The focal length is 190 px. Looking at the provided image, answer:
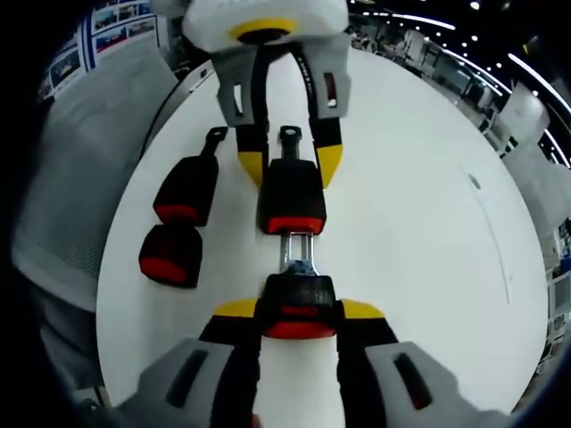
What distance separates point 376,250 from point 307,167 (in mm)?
103

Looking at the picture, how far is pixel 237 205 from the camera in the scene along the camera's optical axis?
179 mm

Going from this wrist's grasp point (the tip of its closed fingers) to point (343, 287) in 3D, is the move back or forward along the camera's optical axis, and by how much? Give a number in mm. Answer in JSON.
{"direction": "forward", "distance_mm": 22}

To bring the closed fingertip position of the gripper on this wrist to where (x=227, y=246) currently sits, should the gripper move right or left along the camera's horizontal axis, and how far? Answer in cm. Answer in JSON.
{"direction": "left", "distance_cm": 5.9}

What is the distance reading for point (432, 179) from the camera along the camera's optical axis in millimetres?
229

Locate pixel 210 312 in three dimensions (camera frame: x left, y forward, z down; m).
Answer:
(0.064, 0.128, 0.074)

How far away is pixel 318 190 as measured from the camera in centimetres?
15.8

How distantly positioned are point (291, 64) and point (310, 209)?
58.9cm

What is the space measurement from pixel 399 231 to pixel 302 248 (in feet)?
0.356

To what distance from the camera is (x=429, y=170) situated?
0.240 meters

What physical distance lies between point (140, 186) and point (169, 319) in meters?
0.167

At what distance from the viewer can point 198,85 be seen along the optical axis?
22.22 inches

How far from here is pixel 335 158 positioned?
0.482 feet

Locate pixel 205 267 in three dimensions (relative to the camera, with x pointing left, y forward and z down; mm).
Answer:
(73, 147, 41)

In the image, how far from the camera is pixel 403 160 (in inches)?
9.49

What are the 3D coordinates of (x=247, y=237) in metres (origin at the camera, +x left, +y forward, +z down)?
(0.038, 0.164, 0.016)

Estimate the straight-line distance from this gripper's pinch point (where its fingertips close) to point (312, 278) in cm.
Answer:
2.3

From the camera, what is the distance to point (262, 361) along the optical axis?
4.44 inches

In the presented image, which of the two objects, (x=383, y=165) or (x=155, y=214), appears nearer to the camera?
(x=155, y=214)

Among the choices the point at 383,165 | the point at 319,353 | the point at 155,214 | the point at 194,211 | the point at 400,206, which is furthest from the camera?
the point at 383,165

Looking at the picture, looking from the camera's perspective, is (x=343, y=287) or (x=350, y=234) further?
(x=350, y=234)

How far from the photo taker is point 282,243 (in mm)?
160

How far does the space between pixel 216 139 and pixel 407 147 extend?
0.300 metres

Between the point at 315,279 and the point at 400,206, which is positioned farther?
the point at 400,206

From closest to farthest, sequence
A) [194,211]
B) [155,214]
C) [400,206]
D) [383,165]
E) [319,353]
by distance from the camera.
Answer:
[319,353], [194,211], [155,214], [400,206], [383,165]

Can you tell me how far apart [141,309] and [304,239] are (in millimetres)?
167

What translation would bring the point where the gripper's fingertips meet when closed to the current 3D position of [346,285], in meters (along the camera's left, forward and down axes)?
(-0.043, 0.023, -0.006)
